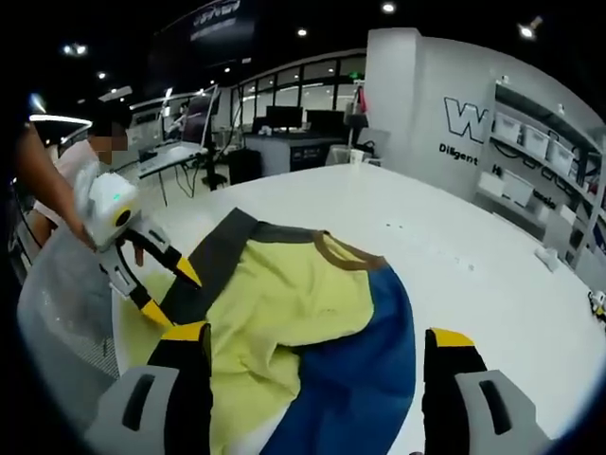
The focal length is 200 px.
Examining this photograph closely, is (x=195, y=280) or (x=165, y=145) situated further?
(x=165, y=145)

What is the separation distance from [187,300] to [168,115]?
6.466 m

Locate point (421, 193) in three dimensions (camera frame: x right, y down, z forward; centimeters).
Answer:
(43.4, -17.4, 71.5)

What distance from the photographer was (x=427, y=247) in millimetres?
391

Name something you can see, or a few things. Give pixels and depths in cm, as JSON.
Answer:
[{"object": "blue sleeve", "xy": [365, 365], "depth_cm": 17.8}]

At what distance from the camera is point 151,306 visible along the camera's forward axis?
6.39 inches

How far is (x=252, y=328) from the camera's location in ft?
0.657

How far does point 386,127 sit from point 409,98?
0.511 metres

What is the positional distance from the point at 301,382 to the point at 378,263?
0.225 m

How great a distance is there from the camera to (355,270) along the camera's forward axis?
31.2 cm

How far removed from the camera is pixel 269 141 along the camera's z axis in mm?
2181

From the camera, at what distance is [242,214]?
0.361 m

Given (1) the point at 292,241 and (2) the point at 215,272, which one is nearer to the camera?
(2) the point at 215,272

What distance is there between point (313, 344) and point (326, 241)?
21.0 centimetres

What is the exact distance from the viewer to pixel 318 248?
14.10 inches

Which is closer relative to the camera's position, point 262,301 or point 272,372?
point 272,372

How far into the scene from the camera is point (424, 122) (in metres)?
1.938

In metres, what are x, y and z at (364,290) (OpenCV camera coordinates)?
(0.073, 0.078, 0.280)
